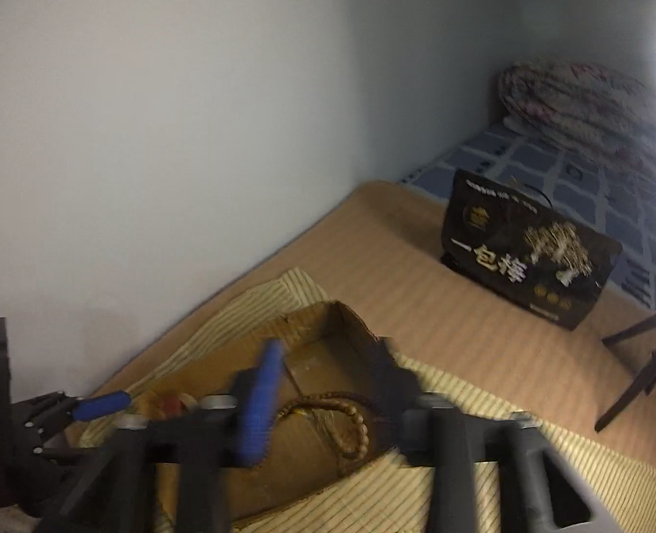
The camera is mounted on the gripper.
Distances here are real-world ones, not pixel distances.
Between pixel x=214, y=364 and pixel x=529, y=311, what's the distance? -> 40.0 cm
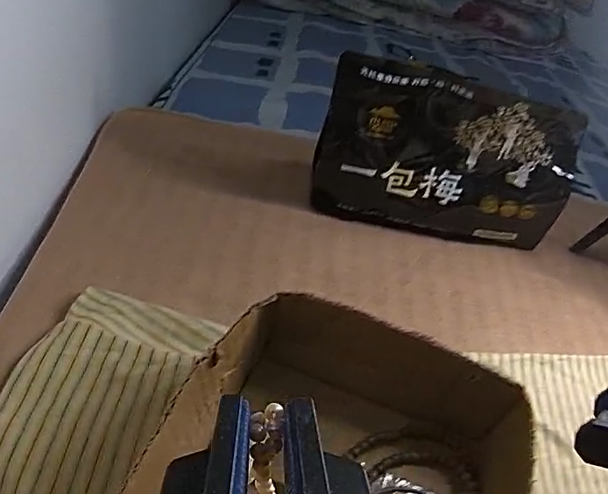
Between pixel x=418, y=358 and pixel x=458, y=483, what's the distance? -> 8.0 cm
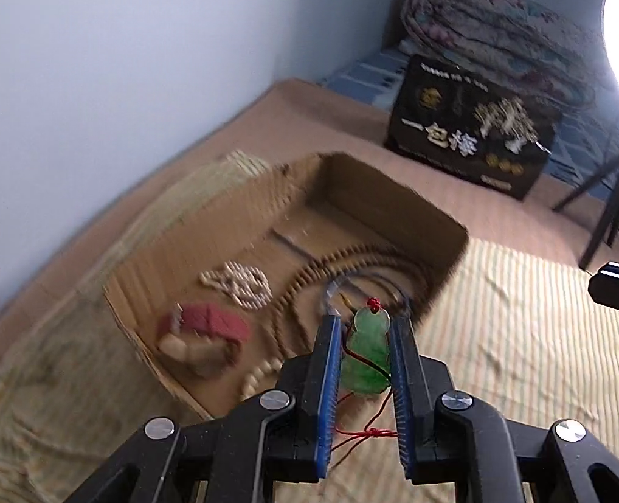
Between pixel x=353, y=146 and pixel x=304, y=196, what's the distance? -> 18.2 cm
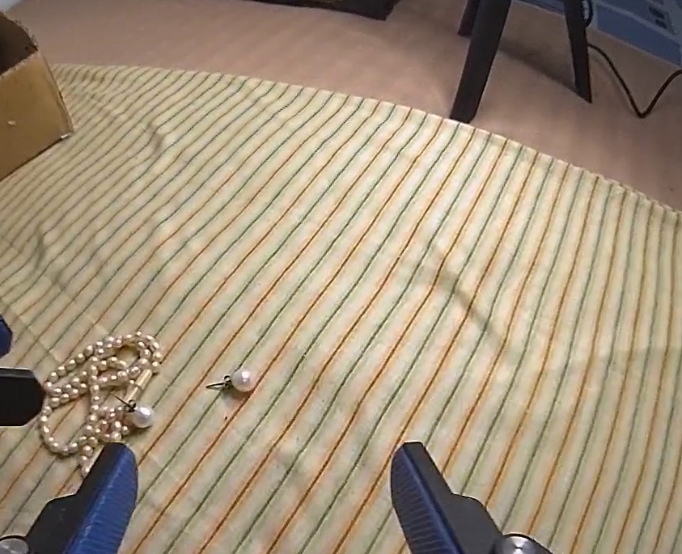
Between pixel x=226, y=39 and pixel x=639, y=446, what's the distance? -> 36.7 cm
